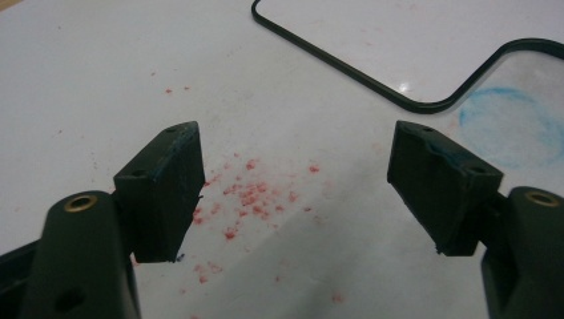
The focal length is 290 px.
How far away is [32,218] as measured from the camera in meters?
0.153

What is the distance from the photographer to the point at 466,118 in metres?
0.147

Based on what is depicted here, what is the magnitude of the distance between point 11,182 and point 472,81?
0.267 m

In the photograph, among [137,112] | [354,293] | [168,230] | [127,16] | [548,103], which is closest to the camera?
[168,230]

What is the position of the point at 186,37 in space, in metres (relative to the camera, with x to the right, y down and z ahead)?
(-0.071, -0.091, 0.215)

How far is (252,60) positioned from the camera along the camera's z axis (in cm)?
19.1

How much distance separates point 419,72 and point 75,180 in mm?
204

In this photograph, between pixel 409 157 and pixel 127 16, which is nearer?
pixel 409 157

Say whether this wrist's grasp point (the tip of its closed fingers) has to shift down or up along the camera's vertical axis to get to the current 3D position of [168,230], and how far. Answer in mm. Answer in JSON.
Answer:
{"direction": "down", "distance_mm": 24}

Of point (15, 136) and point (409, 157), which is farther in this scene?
point (15, 136)

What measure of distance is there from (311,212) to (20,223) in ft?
0.506

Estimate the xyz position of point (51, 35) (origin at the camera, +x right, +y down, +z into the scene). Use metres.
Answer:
(-0.196, -0.106, 0.244)

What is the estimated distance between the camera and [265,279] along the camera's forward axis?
122mm

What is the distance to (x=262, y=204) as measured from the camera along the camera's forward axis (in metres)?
0.139

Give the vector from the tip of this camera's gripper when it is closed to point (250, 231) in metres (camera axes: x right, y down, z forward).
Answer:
(-0.019, 0.038, 0.025)

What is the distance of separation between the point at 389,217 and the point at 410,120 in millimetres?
56

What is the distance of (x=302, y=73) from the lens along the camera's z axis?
0.178 m

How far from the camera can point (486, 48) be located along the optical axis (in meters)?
0.164

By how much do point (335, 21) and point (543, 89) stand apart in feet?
0.404

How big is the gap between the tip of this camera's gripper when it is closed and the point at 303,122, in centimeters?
5.4

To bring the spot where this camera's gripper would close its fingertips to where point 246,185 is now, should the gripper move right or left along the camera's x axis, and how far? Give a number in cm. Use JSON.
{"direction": "left", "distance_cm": 2.2}

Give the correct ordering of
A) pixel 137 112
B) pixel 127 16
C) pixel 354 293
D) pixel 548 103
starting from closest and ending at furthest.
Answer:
pixel 354 293, pixel 548 103, pixel 137 112, pixel 127 16

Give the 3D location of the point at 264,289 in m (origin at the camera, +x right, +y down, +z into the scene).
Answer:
(-0.008, 0.054, 0.120)

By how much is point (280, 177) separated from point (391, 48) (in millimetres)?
106

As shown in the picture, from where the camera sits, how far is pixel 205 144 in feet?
0.529

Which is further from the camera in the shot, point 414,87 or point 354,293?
point 414,87

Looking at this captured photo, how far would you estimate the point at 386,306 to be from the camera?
110 mm
